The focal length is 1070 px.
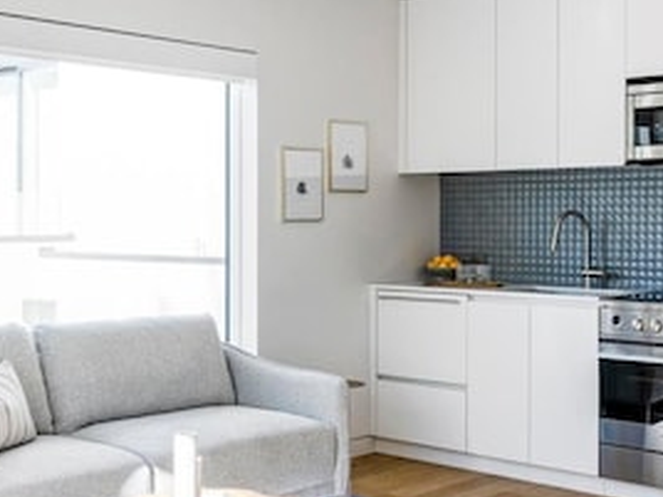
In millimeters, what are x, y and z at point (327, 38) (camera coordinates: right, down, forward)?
(-18, -1065, 5434)

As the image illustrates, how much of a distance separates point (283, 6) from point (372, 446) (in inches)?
92.0

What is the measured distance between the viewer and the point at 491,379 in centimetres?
518

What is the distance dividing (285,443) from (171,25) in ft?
6.33

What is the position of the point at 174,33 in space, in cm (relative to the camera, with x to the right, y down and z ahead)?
(-69, -95, 474)

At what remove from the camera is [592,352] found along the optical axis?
481 cm

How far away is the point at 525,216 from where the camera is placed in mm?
5741

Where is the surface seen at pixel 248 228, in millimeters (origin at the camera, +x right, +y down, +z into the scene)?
(-396, -94, 5117)

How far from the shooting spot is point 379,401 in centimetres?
569

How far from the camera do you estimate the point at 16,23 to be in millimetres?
4167

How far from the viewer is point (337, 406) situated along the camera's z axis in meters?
4.30

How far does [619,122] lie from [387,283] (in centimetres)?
152

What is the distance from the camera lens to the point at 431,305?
5435mm

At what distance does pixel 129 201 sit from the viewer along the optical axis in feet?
15.9

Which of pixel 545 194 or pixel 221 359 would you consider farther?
pixel 545 194

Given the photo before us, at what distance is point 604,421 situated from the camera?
476 cm

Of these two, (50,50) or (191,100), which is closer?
(50,50)

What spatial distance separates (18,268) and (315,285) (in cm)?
156

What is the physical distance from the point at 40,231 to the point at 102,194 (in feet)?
1.28

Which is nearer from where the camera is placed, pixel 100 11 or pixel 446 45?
pixel 100 11

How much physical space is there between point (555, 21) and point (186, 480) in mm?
3503
